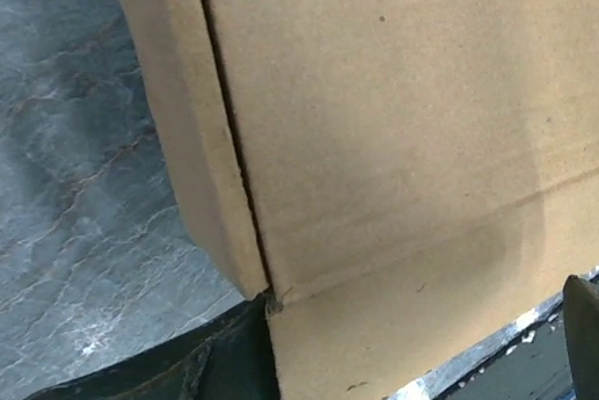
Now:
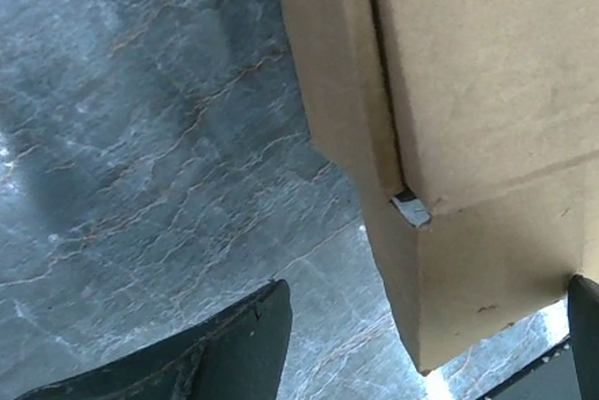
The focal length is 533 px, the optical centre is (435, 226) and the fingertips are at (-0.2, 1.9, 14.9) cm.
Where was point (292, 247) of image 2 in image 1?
[186, 308]
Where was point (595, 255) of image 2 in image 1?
[460, 322]
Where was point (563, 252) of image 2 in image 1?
[426, 325]
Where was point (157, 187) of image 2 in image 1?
[39, 268]
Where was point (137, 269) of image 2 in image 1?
[25, 345]
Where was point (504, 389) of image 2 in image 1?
out of view
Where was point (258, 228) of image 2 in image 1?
[150, 294]
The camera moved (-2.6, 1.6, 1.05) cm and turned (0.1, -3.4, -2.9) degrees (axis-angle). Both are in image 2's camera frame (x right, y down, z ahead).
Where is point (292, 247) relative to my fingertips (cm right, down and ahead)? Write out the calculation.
In image 1: (186, 308)
Lens distortion: small
Corrected for the turn = (186, 308) rotated by (-0.1, 3.4, 2.9) degrees = (220, 295)
Parallax in x = 220 − 292 = -72 px
Pixels from centre = 220 − 435 = -215 px
Depth = (focal length × move right − pixels from centre × move ahead) / parallax = (533 × (-2.6) − (-215) × 1.05) / (-72) = (-1385.8 − (-225.75)) / (-72) = -1160.05 / (-72) = 16.1 cm
Right of the camera = (x − centre x) × depth / focal length = (292 − 435) × 16.1 / 533 = -4.3 cm
Down from the camera = (y − centre y) × depth / focal length = (247 − 226) × 16.1 / 533 = 0.6 cm
Offset = (right, down, depth) − fingertips = (-4.3, 0.6, 16.1) − (-0.2, 1.9, 14.9) = (-4.1, -1.3, 1.2) cm
Is that point where the fingertips would close? no
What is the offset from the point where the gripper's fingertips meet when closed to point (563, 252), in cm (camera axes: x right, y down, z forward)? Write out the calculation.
In image 1: (426, 325)
Lens distortion: small
Corrected for the turn = (426, 325) rotated by (-0.1, 3.4, 2.9) degrees = (453, 326)
Parallax in x = 453 − 563 = -110 px
Pixels from centre = 453 − 435 = 18 px
Depth = (focal length × move right − pixels from centre × move ahead) / parallax = (533 × (-2.6) − 18 × 1.05) / (-110) = (-1385.8 − 18.9) / (-110) = -1404.7 / (-110) = 12.8 cm
Right of the camera = (x − centre x) × depth / focal length = (563 − 435) × 12.8 / 533 = 3.1 cm
Down from the camera = (y − centre y) × depth / focal length = (252 − 226) × 12.8 / 533 = 0.6 cm
Offset = (right, down, depth) − fingertips = (3.1, 0.6, 12.8) − (-0.2, 1.9, 14.9) = (3.3, -1.3, -2.1) cm
Is that point where the fingertips would close? no
